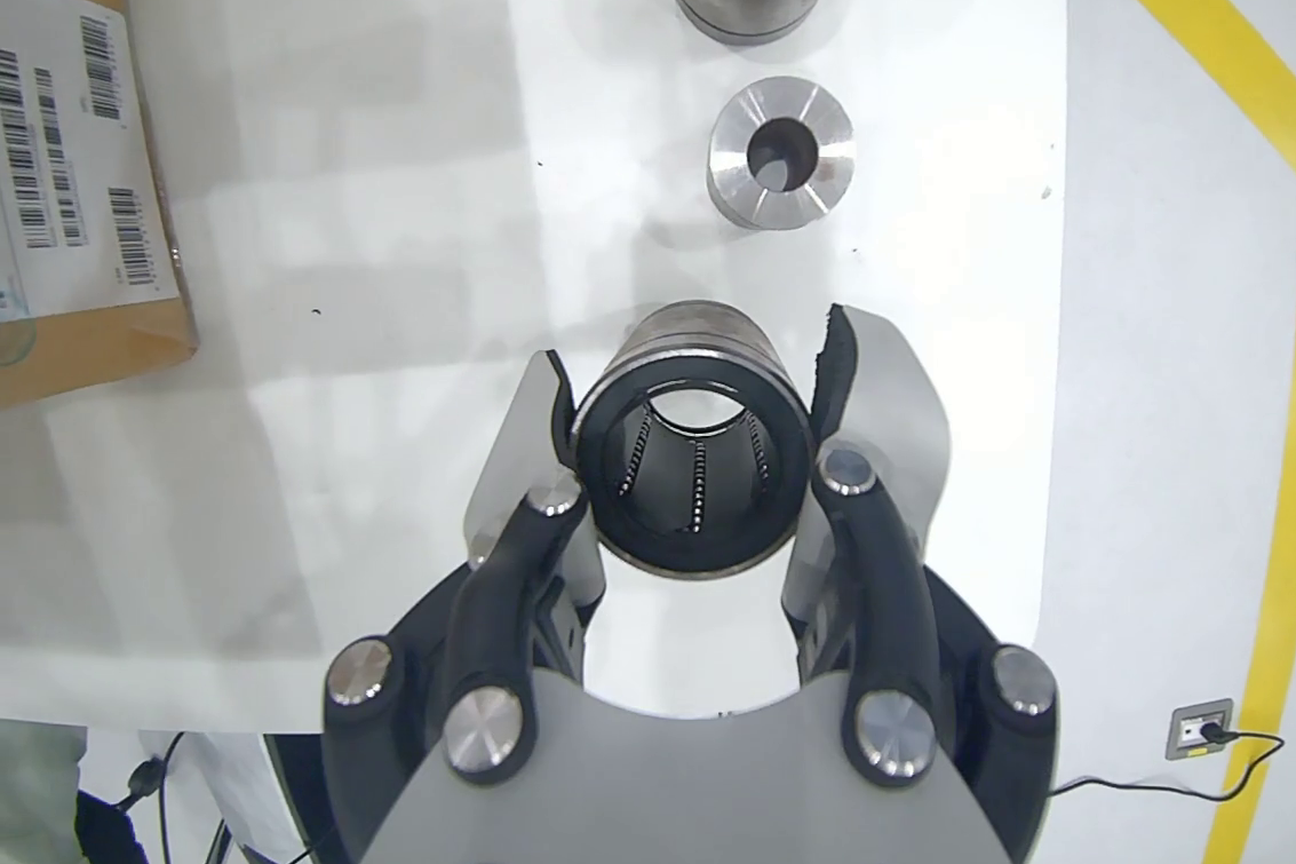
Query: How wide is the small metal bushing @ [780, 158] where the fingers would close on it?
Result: 37 millimeters.
